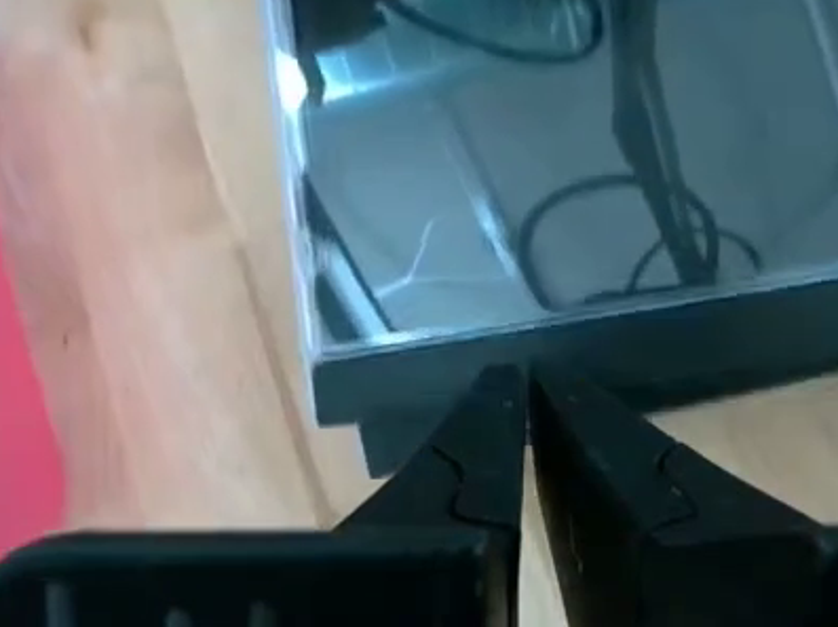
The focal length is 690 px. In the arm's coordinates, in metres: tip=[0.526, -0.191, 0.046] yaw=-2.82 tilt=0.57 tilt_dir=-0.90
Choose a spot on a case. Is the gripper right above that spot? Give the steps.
Case: at (634, 144)
Spot straight below the gripper: (542, 378)
Offset right in the image ≈ 0.021 m
Offset up in the image ≈ 0.044 m
Image right, in the arm's axes = (cos(yaw), sin(yaw)) = (cos(-2.82), sin(-2.82)) = (-0.949, -0.316)
Image up, in the arm's axes = (-sin(yaw), cos(yaw)) = (0.316, -0.949)
Move = offset right × image right + offset up × image up = 0.021 × (-0.949, -0.316) + 0.044 × (0.316, -0.949) = (-0.006, -0.048) m
Goal = tip + move = (0.526, -0.191) + (-0.006, -0.048) = (0.520, -0.239) m
Distance to move = √((-0.006)² + (-0.048)²) = 0.048 m
Lined up (within 0.02 m)? 0.048 ≥ 0.02, so no
